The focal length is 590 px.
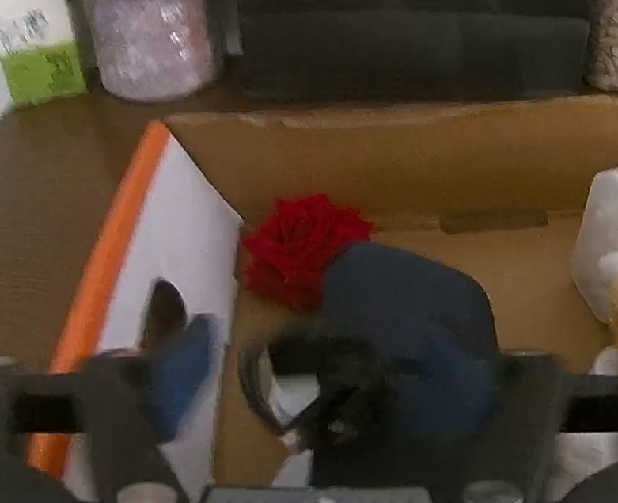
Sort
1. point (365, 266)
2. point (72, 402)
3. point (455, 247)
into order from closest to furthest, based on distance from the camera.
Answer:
point (72, 402) → point (365, 266) → point (455, 247)

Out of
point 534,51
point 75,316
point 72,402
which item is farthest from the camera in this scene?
point 534,51

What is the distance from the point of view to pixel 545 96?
0.403 metres

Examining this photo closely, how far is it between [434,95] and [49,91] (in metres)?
0.319

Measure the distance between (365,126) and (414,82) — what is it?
6.55 inches

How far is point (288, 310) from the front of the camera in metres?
0.264

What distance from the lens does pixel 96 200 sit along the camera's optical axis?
346 mm

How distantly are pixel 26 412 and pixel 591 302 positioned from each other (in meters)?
0.234

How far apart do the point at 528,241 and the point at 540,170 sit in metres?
0.037

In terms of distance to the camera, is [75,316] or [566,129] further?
[566,129]

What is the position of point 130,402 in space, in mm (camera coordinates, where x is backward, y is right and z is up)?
(-85, -27, -23)

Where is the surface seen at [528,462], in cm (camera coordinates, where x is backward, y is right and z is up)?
(-6.8, 2.7, -2.7)

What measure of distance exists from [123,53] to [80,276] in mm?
209

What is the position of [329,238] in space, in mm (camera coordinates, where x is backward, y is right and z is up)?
(-253, 9, 6)

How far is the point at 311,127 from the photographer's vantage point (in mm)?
265

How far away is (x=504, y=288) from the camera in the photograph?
0.264 meters

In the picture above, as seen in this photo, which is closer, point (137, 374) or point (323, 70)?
point (137, 374)

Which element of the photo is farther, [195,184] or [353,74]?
[353,74]

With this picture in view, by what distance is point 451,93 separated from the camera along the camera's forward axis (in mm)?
412

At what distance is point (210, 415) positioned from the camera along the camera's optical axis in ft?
0.713

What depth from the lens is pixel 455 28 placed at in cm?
38.2

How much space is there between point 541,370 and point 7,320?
0.863 feet

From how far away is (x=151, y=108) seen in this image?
436 mm
